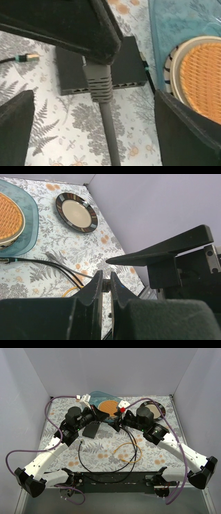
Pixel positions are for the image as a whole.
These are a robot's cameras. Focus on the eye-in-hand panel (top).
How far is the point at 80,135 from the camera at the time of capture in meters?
0.48

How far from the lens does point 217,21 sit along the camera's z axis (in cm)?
64.7

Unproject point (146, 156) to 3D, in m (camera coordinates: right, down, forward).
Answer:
(0.058, 0.122, 0.482)

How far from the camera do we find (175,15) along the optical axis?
635 mm

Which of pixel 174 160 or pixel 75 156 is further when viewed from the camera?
pixel 75 156

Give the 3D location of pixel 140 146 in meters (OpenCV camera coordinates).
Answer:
(0.051, 0.106, 0.488)

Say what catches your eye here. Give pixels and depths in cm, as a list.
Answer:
- switch (131, 69): 52.4 cm
- plug (97, 80): 14.9 cm

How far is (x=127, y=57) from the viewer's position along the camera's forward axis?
0.54 meters

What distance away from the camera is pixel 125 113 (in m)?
0.51

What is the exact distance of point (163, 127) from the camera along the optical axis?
0.13m

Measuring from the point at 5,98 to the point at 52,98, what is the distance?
0.08 meters

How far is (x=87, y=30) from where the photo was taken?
0.430 ft

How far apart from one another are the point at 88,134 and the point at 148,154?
4.18 inches

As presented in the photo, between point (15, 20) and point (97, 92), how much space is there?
2.21 inches

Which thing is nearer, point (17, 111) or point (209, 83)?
point (17, 111)

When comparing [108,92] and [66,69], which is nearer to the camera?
[108,92]

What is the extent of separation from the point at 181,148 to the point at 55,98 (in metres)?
0.41

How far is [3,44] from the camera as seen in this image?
52.6 cm
